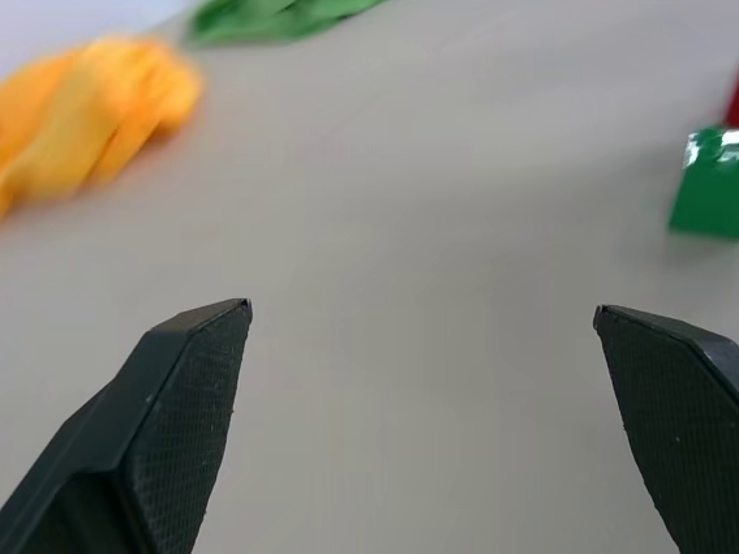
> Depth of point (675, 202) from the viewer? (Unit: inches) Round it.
9
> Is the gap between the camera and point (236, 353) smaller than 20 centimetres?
Yes.
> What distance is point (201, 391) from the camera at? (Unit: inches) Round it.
3
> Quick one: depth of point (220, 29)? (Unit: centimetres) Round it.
62
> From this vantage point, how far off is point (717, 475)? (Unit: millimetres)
64
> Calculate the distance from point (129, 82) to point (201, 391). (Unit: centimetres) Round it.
41
